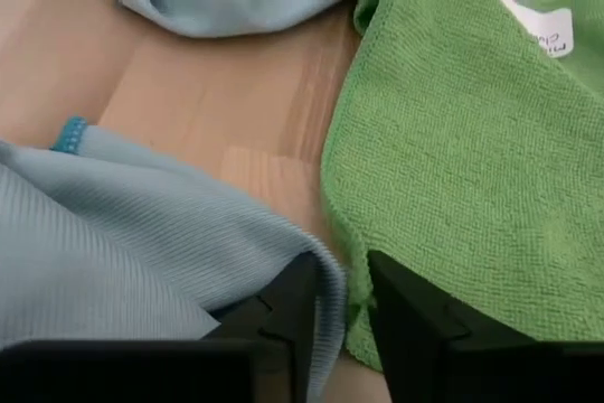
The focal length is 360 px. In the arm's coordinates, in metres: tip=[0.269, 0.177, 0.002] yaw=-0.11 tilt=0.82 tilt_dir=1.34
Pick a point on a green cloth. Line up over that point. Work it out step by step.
Green cloth: at (492, 157)
Where the gripper would land: (339, 264)
Offset right in the picture ≈ 0.071 m
Offset up in the picture ≈ 0.052 m
Picture right, in the arm's axes = (cos(yaw), sin(yaw)) = (cos(-0.11), sin(-0.11)) = (0.994, -0.110)
Picture up, in the arm's axes = (-sin(yaw), cos(yaw)) = (0.110, 0.994)
Move = offset right * picture right + offset up * picture up = 0.071 * (0.994, -0.110) + 0.052 * (0.110, 0.994) = (0.076, 0.044) m
New position = tip + move = (0.269, 0.177) + (0.076, 0.044) = (0.345, 0.221) m
Length of the move = sqrt(0.076^2 + 0.044^2) = 0.088 m
Lined up already (within 0.02 m)? 0.088 >= 0.02, so no
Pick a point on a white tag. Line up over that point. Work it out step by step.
White tag: at (549, 26)
Where the gripper would land: (339, 264)
Offset right in the picture ≈ 0.124 m
Offset up in the picture ≈ 0.138 m
Picture right, in the arm's axes = (cos(yaw), sin(yaw)) = (cos(-0.11), sin(-0.11)) = (0.994, -0.110)
Picture up, in the arm's axes = (-sin(yaw), cos(yaw)) = (0.110, 0.994)
Move = offset right * picture right + offset up * picture up = 0.124 * (0.994, -0.110) + 0.138 * (0.110, 0.994) = (0.138, 0.124) m
New position = tip + move = (0.269, 0.177) + (0.138, 0.124) = (0.407, 0.301) m
Length of the move = sqrt(0.138^2 + 0.124^2) = 0.186 m
Lined up already (within 0.02 m)? 0.186 >= 0.02, so no
